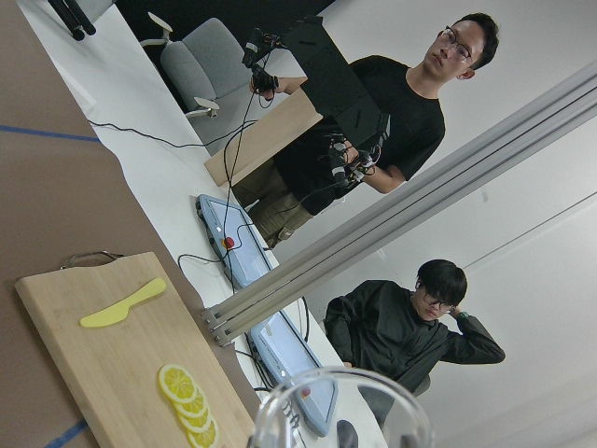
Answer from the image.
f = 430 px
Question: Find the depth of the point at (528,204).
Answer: 235.7 cm.

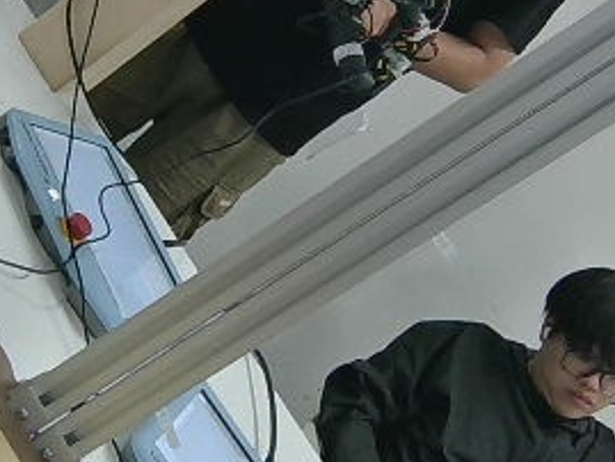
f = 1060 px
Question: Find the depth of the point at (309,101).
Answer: 168.4 cm.

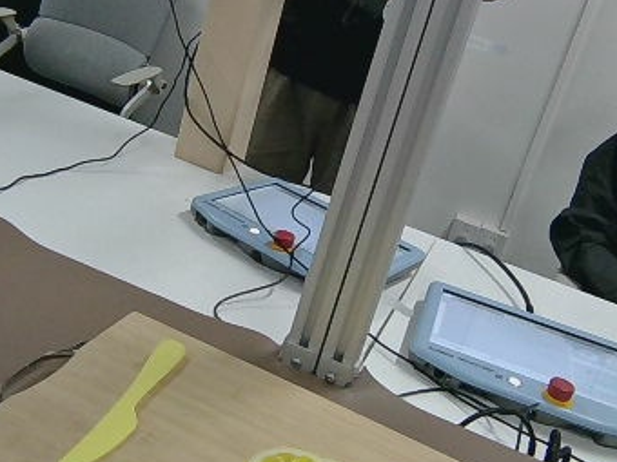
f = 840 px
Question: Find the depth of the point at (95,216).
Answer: 114.9 cm.

